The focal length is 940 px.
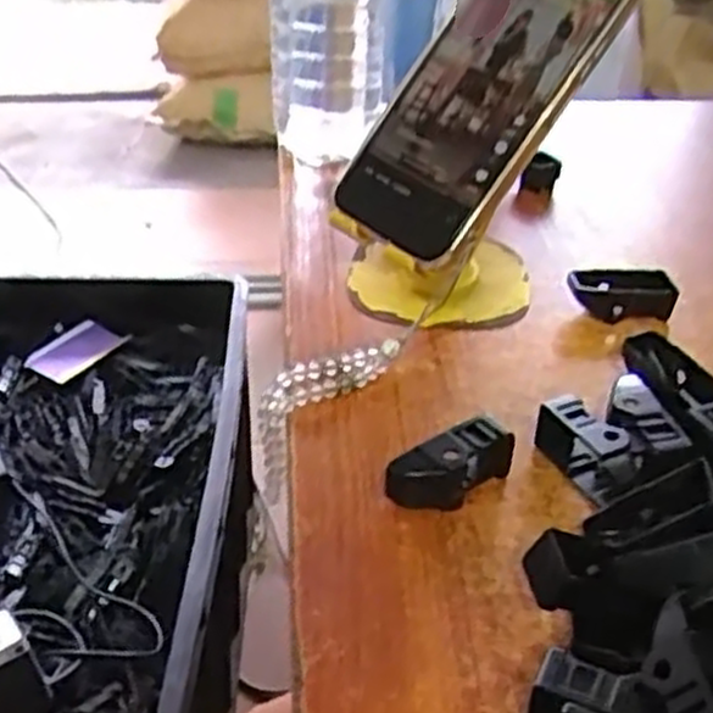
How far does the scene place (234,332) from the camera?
0.998 metres

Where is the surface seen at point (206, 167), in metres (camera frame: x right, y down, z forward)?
(-0.322, -0.405, 2.018)

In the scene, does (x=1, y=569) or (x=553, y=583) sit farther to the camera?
(x=1, y=569)

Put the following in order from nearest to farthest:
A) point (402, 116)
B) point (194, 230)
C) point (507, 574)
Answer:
point (507, 574) → point (402, 116) → point (194, 230)

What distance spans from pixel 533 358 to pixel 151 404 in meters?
0.576

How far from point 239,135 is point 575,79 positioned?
1571 millimetres

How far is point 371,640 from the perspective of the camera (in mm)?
309

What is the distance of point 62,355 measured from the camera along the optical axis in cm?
98.7

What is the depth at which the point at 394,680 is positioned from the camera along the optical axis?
29.7 centimetres

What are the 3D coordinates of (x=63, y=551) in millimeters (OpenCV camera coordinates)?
(-241, 160, 769)

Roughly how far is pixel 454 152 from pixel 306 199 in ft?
0.558

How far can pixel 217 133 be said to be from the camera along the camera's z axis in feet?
6.442

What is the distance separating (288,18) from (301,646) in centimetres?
39.0

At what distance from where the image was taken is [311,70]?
563 millimetres

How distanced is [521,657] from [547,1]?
11.65 inches

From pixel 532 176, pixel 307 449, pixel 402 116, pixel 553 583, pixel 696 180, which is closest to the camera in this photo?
pixel 553 583

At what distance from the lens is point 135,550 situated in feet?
2.559

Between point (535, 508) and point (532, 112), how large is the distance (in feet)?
0.581

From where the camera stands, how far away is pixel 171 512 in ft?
2.650

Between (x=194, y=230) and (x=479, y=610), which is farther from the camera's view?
(x=194, y=230)

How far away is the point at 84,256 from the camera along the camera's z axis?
179.3 centimetres

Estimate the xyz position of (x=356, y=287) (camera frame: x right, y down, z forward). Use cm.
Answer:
(0.0, -3.6, 48.4)

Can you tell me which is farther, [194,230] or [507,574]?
[194,230]
